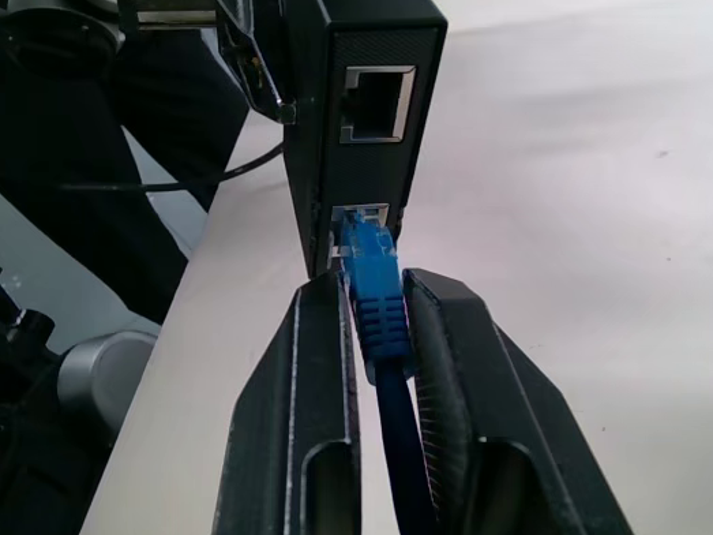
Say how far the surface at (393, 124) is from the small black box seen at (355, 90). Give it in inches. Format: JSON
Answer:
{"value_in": 0.4}
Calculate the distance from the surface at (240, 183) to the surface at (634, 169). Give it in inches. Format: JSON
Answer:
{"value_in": 8.5}
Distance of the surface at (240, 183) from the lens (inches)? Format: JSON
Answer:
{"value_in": 13.1}
